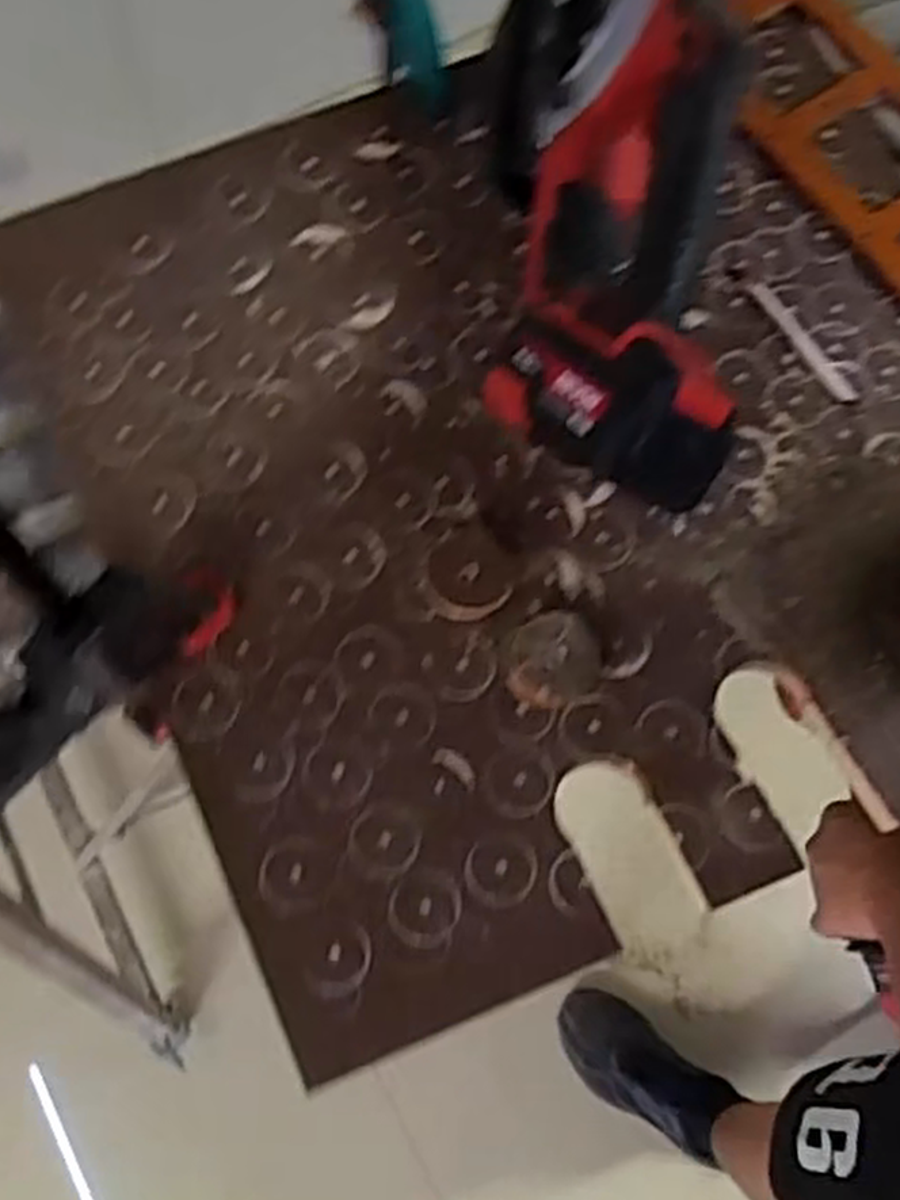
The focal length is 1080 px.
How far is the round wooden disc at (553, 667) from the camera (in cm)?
56.7
